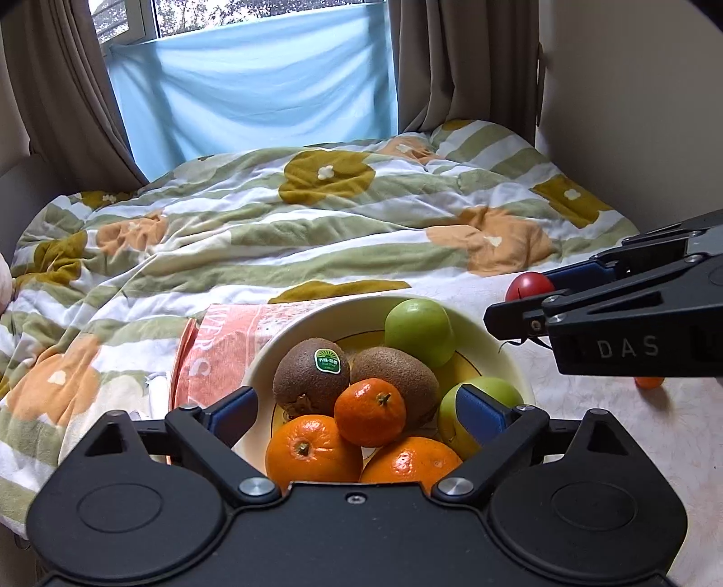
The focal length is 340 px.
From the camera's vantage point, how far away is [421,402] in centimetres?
19.2

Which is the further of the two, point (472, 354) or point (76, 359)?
point (76, 359)

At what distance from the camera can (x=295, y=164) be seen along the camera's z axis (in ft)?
2.92

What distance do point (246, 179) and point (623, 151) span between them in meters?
1.22

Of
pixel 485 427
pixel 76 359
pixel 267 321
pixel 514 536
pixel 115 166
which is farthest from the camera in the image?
pixel 115 166

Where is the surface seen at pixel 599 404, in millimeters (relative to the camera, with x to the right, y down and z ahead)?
(200, 75, 217)

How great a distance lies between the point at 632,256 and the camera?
122mm

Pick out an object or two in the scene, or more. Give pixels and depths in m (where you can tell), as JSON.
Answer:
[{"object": "small mandarin", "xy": [370, 412], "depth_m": 0.168}, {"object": "cream bowl", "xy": [289, 343]}, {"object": "orange printed cloth", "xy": [221, 348], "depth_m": 0.286}, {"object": "flowered duvet", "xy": [316, 216], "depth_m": 0.738}]

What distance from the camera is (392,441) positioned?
0.17 metres

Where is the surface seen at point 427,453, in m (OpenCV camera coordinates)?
(0.036, 0.072, 0.161)

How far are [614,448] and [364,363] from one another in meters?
0.16

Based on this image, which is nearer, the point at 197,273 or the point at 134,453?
the point at 134,453

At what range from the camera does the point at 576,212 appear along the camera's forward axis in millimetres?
722

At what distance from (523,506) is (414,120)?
4.350 ft

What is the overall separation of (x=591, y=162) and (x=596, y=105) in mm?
222

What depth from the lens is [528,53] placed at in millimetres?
906

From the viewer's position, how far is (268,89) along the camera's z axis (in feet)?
3.62

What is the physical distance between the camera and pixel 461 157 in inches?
38.61
